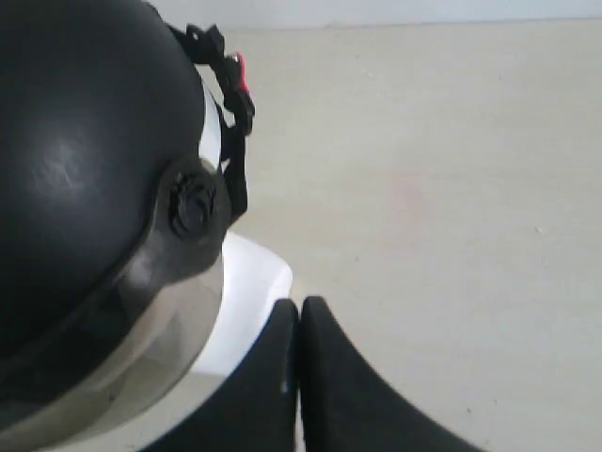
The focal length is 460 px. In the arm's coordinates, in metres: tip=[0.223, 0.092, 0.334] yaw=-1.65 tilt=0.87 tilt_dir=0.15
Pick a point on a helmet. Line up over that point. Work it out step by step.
Helmet: at (85, 140)
Where the gripper would land: (388, 418)
Offset right in the picture ~ -0.086 m
Offset up in the picture ~ 0.077 m
Picture right, in the arm's axes = (cos(yaw), sin(yaw)) = (cos(-1.65), sin(-1.65)) = (-0.079, -0.997)
Picture up, in the arm's axes = (-sin(yaw), cos(yaw)) = (0.997, -0.079)
Move = offset right * picture right + offset up * picture up = -0.086 * (-0.079, -0.997) + 0.077 * (0.997, -0.079) = (0.084, 0.080) m
Goal = tip + move = (0.223, 0.092) + (0.084, 0.080) = (0.307, 0.172) m
Length of the move = sqrt(0.084**2 + 0.080**2) = 0.116 m
Lined up to begin with (within 0.02 m)? 0.116 >= 0.02, so no
